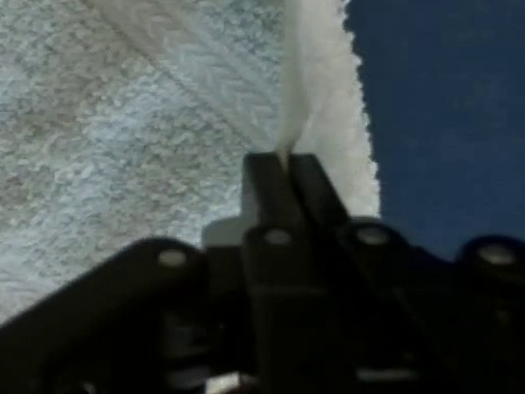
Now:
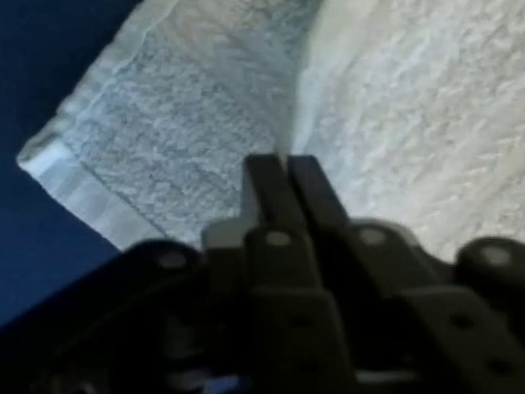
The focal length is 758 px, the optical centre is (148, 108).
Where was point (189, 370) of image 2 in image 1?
on the gripper
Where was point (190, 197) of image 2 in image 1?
out of view
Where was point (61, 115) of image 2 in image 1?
out of view
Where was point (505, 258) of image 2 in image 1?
on the gripper
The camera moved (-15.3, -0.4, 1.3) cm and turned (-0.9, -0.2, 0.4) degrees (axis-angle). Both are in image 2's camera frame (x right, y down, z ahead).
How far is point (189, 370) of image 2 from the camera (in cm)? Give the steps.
In image 1: it moves with the camera, so can't triangulate
Depth ≈ 12.3 cm
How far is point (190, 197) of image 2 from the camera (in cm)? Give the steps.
In image 1: out of view, so can't triangulate
Depth ≈ 22.4 cm
